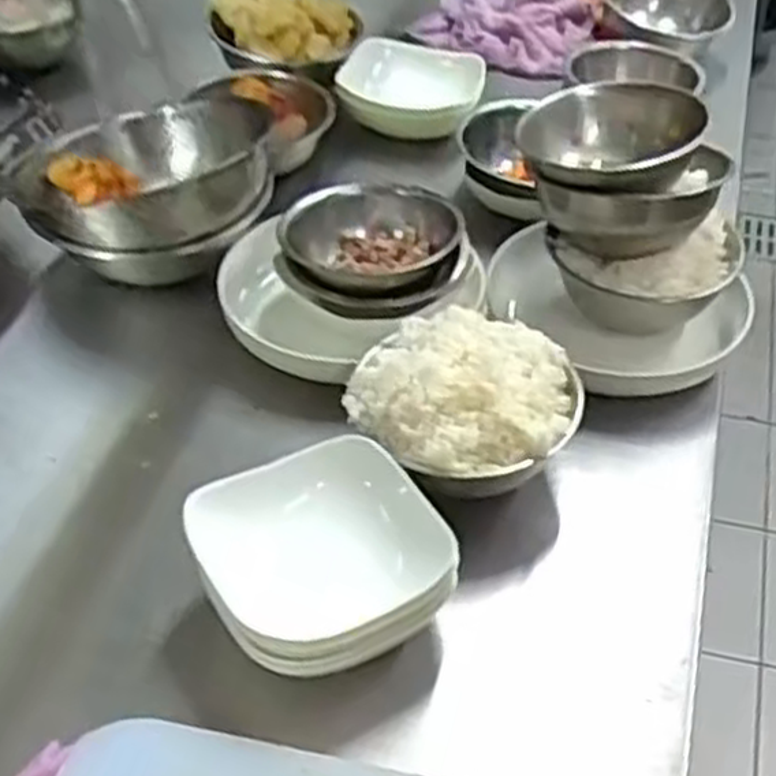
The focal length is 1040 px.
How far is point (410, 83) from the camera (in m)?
1.099
